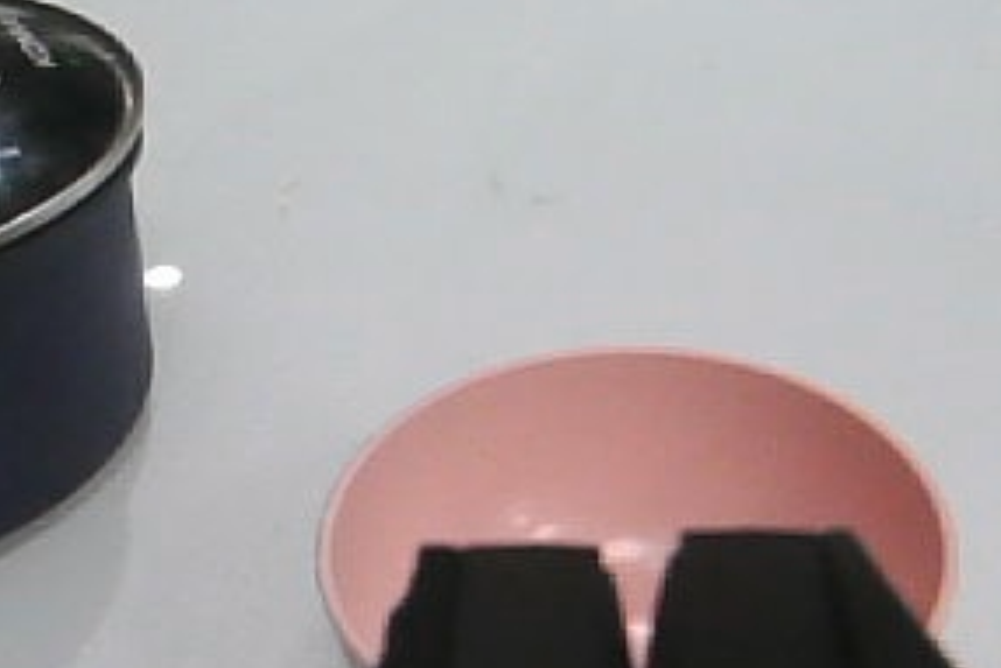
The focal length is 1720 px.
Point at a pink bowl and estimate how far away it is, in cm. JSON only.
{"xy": [621, 449], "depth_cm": 42.9}
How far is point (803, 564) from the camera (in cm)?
11.6
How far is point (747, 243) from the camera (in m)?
0.593
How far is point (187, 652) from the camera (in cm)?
41.7
